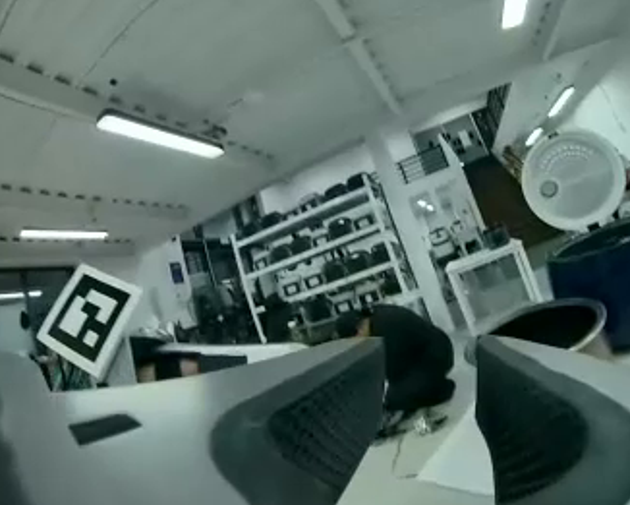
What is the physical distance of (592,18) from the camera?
159.1 centimetres

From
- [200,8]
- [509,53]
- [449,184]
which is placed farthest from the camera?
[449,184]

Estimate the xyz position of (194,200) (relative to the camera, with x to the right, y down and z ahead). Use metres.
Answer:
(-1.909, -0.749, 4.739)

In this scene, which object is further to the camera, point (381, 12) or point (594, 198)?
point (381, 12)

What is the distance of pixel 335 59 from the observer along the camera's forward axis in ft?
7.603

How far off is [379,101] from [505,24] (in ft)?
6.105

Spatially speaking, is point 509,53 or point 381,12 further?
point 509,53

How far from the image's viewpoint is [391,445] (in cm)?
174.7

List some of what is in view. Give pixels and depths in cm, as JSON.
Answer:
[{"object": "cooker", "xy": [621, 271], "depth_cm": 29.8}]

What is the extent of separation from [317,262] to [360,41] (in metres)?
2.477

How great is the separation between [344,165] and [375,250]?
1423 millimetres

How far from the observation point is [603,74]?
7.197 ft

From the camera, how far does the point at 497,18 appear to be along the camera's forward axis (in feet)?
6.003

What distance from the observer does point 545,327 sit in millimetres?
421

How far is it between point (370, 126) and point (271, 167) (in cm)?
150.7

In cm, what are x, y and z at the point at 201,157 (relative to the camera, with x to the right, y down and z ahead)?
(-140.1, -106.8, 355.0)

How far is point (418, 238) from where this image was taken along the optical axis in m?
3.262

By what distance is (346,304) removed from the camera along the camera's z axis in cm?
346.5
